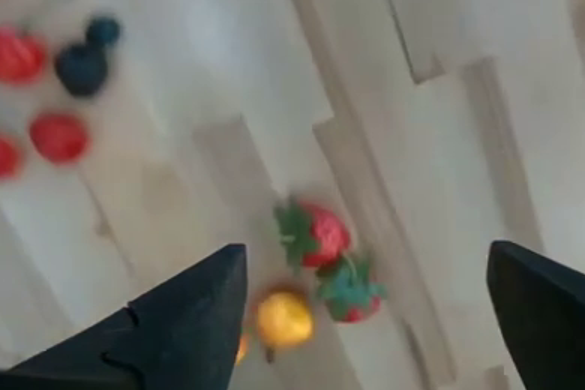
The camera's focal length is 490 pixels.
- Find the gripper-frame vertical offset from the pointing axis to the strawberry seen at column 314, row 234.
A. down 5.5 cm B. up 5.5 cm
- A. down 5.5 cm
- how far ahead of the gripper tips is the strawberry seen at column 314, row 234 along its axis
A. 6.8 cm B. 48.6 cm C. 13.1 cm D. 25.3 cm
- C. 13.1 cm
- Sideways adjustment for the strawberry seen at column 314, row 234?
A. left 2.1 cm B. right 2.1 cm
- A. left 2.1 cm
